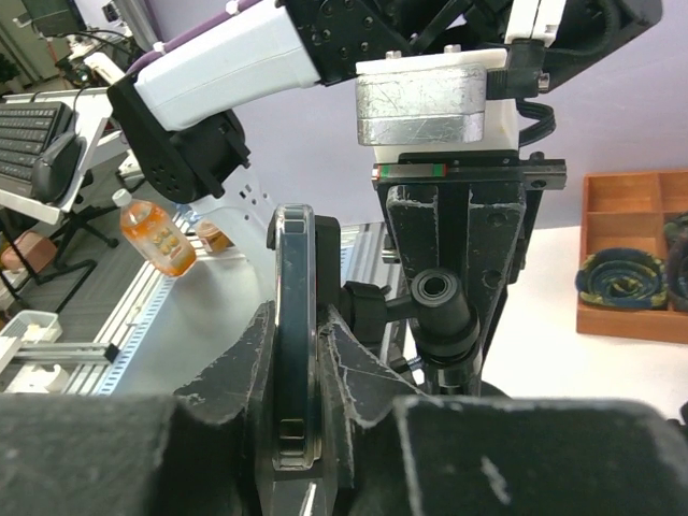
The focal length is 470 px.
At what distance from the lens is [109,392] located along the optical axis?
0.752 metres

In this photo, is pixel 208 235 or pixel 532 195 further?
pixel 208 235

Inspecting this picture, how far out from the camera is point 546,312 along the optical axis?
630 millimetres

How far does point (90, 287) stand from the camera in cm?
242.4

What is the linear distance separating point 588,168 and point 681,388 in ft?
1.104

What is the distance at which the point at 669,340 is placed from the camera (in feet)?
1.815

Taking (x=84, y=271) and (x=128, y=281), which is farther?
(x=84, y=271)

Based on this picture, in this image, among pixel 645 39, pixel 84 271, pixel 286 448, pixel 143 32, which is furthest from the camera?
pixel 84 271

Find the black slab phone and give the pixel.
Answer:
[294,270]

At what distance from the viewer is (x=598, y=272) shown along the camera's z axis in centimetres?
59.1

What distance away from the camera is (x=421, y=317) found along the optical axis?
0.711 ft

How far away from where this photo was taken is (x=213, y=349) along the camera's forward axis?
759 mm

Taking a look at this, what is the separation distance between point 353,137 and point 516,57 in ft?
2.012

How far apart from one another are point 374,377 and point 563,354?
1.862ft

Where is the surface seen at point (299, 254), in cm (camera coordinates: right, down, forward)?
(-1.2, -0.1, 12.7)

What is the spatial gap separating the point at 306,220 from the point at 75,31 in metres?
0.588

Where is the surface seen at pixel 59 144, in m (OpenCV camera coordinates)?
(-0.373, -0.149, 0.577)

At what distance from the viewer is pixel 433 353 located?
226 millimetres
